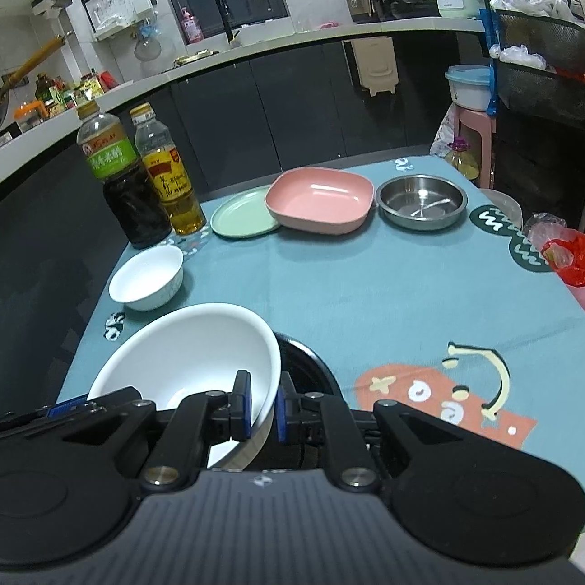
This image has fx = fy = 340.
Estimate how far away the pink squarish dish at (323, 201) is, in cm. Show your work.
Actual size: about 13.2 cm
Opposite edges: (268, 191), (370, 208)
Size in the image = sqrt((370 - 268)^2 + (208 - 191)^2) = 103 px
Depth = focal length * actual size / size in the image = 340 * 13.2 / 103 = 43.6 cm
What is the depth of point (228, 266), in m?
0.403
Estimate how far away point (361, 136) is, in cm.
139.4
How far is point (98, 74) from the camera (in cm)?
129.3
